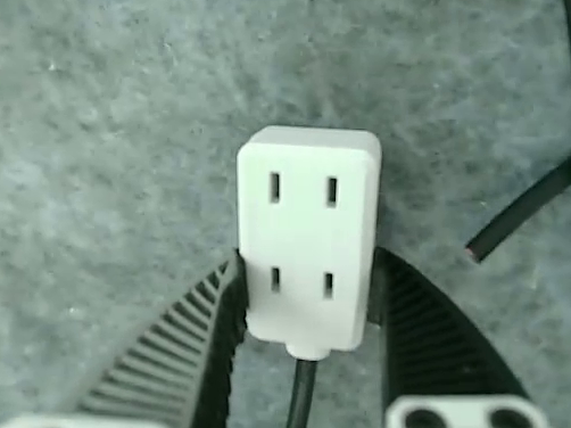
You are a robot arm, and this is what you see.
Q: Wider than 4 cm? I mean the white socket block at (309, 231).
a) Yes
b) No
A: b)
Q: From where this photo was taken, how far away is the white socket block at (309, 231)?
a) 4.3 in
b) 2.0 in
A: a)
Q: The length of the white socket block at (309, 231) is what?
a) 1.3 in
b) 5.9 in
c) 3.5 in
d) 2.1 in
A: d)
